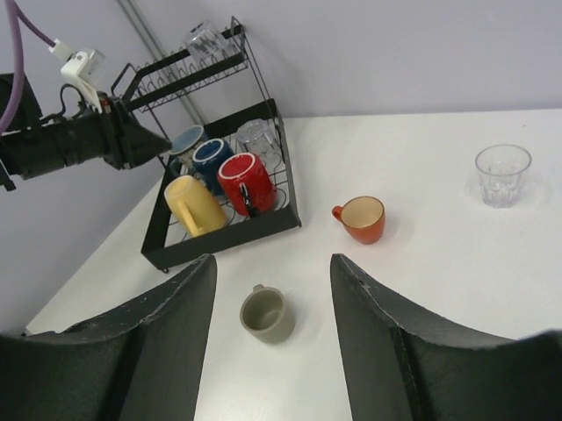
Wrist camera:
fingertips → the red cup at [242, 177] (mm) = 444
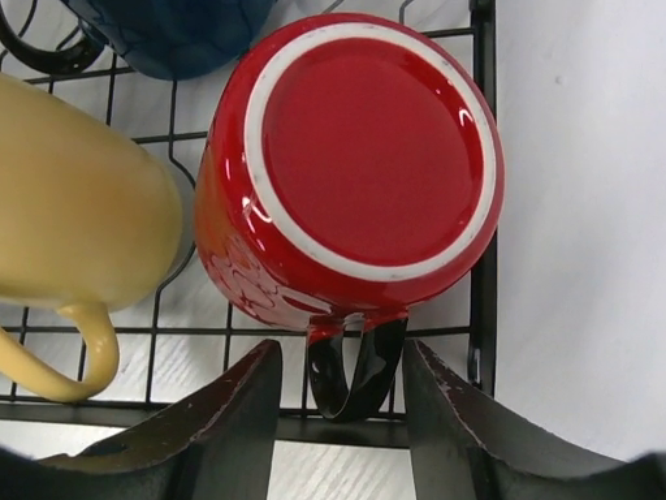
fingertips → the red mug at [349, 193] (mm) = 48
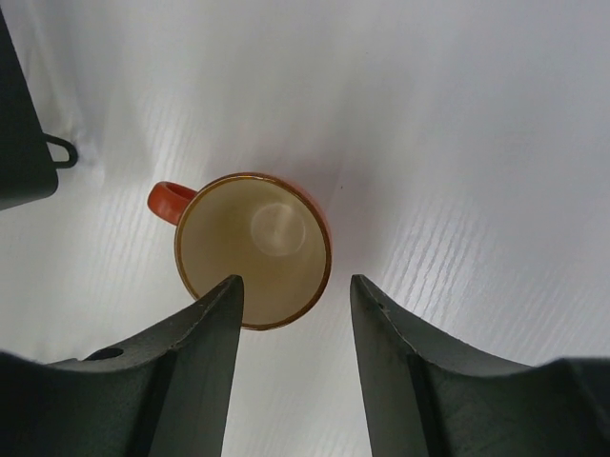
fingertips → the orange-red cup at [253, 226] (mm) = 57
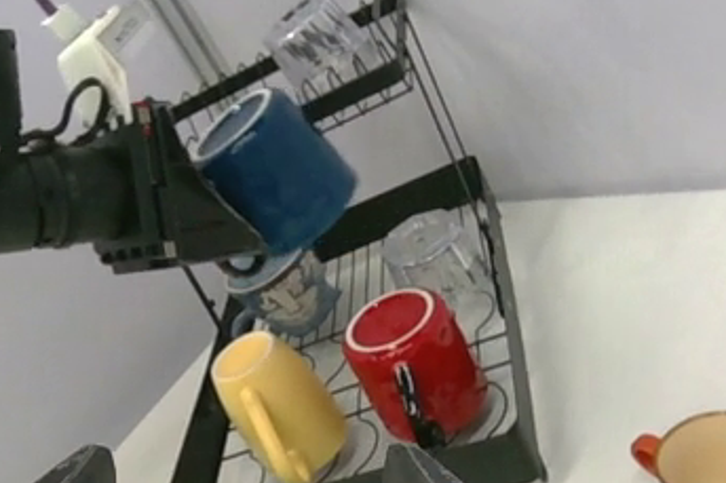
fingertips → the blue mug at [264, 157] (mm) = 408
